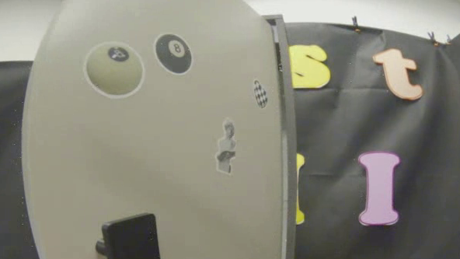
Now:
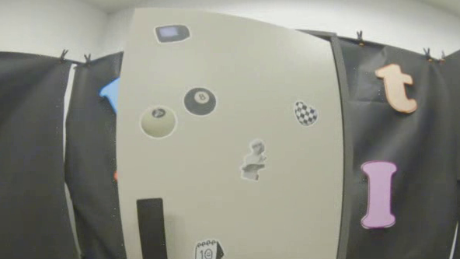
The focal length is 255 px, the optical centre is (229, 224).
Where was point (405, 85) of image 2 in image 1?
[408, 71]
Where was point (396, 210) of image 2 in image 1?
[400, 206]
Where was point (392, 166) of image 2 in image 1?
[394, 158]
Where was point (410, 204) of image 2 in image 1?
[417, 199]
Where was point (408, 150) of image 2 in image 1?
[413, 141]
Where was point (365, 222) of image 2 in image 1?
[364, 219]
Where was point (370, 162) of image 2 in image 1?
[368, 153]
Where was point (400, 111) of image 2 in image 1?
[403, 98]
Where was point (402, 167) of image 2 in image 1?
[407, 159]
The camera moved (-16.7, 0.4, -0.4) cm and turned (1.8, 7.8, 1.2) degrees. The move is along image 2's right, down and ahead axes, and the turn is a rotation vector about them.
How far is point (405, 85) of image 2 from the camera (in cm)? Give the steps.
In image 1: (408, 71)
Lens distortion: too large to triangulate
Estimated depth ≈ 75.6 cm
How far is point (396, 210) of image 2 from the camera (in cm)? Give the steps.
In image 1: (400, 206)
Lens distortion: too large to triangulate
Estimated depth ≈ 91.1 cm
